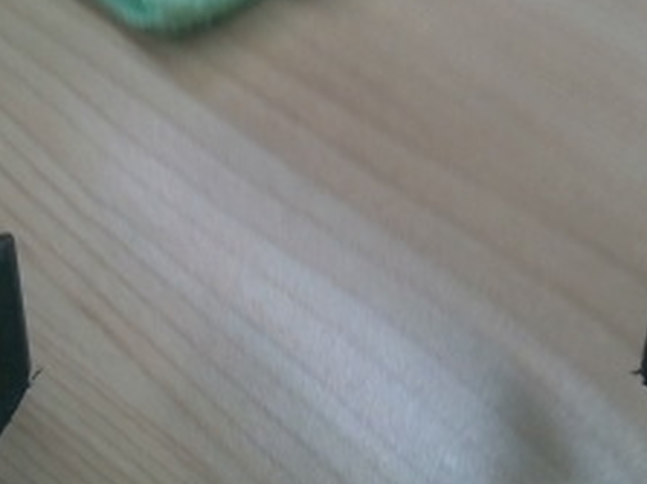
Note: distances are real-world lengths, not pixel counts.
From pixel (169, 378) to pixel (593, 181) it is 102 mm.
From pixel (184, 320) to pixel (532, 418) it is 69 mm.
From pixel (584, 71) to pixel (303, 21) it is 72 mm.
Of pixel (184, 320) and pixel (593, 181), the more distant from the viewpoint is pixel (593, 181).
The depth of pixel (361, 230) is 137 mm.
From the lens, pixel (169, 378) is about 120 mm away.
The depth of pixel (584, 71) is 161 mm.
The z-distance from the camera to pixel (532, 418) is 121 mm.
